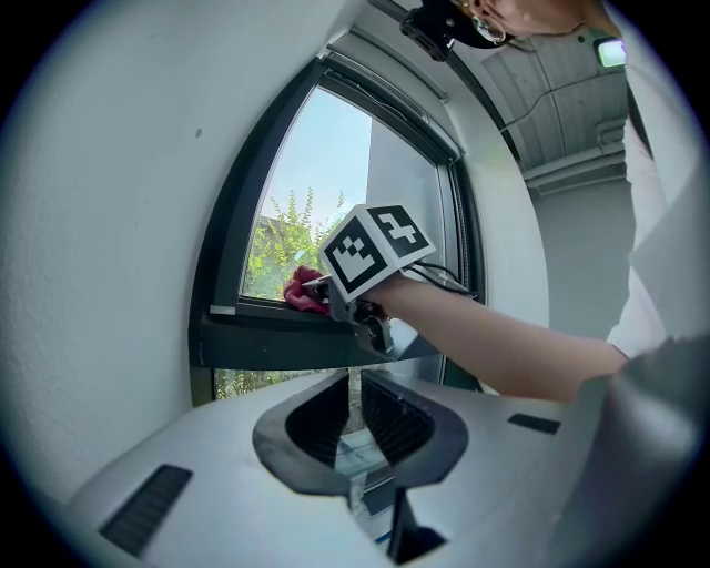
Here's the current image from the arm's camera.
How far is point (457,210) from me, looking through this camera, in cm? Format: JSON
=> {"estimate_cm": 58.8}
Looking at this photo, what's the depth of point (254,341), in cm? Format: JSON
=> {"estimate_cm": 20.4}
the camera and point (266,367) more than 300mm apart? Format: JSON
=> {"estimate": false}
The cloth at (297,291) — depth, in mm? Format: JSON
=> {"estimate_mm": 259}
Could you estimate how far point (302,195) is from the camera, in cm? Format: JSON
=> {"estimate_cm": 34.2}
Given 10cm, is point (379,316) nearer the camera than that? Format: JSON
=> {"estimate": false}
